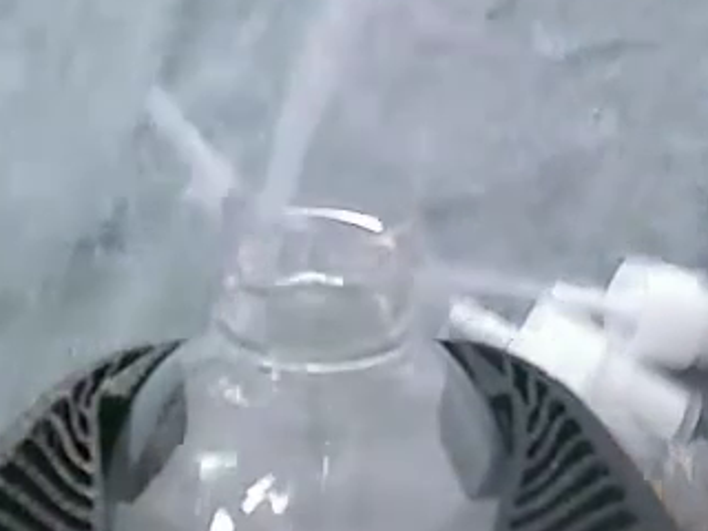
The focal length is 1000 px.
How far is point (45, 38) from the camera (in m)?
0.265
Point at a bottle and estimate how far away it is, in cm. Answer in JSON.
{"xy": [339, 527], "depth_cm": 10.9}
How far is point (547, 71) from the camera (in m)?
0.276
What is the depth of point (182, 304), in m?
0.232
